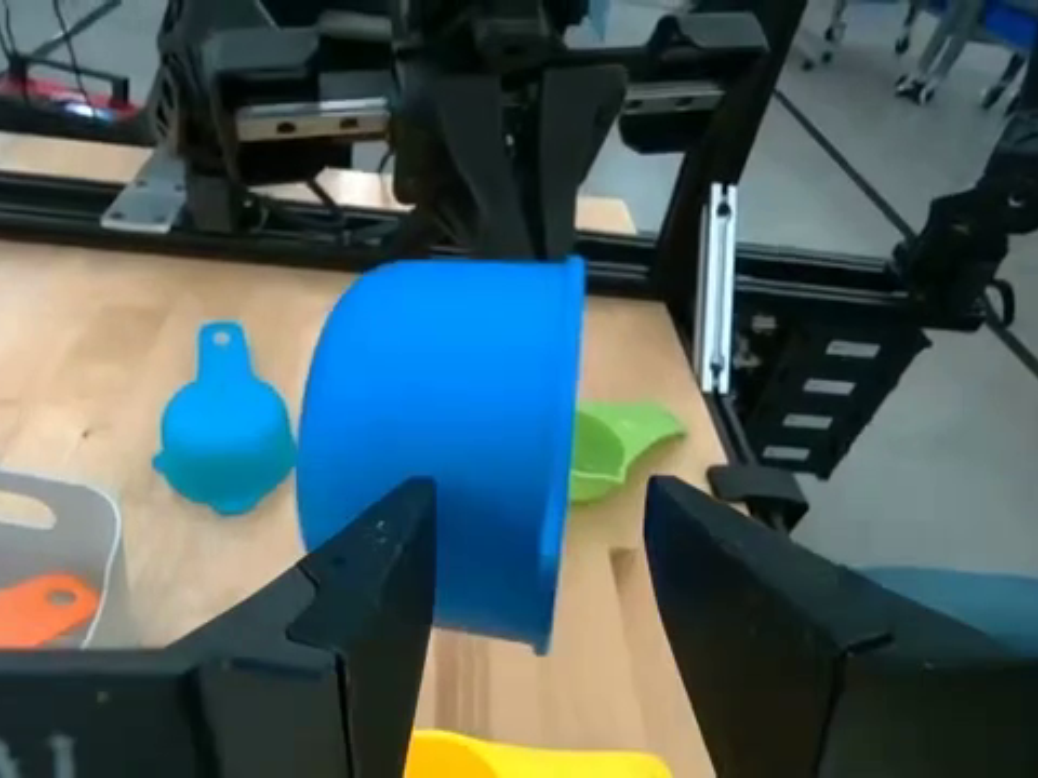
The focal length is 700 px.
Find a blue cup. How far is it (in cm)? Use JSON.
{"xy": [440, 392], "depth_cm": 12.2}
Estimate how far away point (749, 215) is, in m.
2.568
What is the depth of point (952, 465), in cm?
167.8
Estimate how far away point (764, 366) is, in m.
0.615
